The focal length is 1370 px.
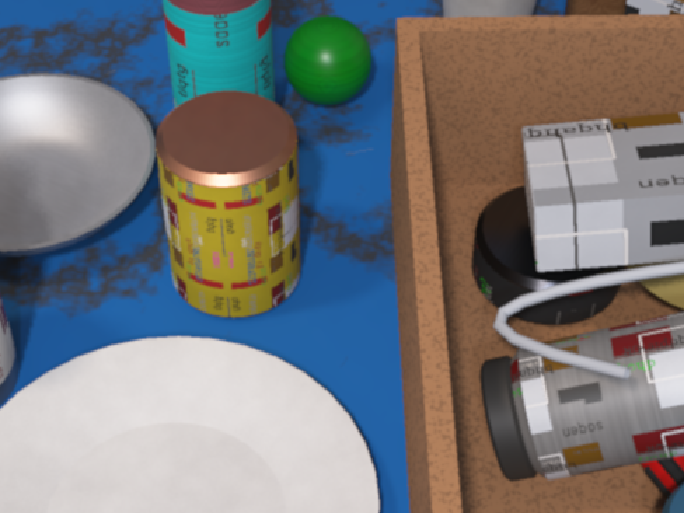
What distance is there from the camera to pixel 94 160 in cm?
84.8

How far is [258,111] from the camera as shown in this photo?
721 millimetres

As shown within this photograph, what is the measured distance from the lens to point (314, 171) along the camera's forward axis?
0.849m

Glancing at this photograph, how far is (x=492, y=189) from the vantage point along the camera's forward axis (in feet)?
2.738

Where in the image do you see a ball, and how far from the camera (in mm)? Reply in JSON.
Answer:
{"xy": [327, 60], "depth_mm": 851}

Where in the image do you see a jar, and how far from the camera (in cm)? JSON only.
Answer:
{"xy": [637, 415], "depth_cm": 62.8}

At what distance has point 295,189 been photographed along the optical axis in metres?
0.727

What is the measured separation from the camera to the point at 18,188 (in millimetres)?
832

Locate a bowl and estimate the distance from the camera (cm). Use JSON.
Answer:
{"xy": [42, 156], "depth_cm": 85.2}

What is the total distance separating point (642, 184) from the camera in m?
0.676

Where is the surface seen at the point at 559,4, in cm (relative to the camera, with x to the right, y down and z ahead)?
(15.3, -17.6, 96.7)

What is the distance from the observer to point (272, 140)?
0.705 metres

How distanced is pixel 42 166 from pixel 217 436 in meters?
0.239

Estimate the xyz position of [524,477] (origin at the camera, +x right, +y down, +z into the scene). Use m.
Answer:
(0.088, 0.107, 0.660)
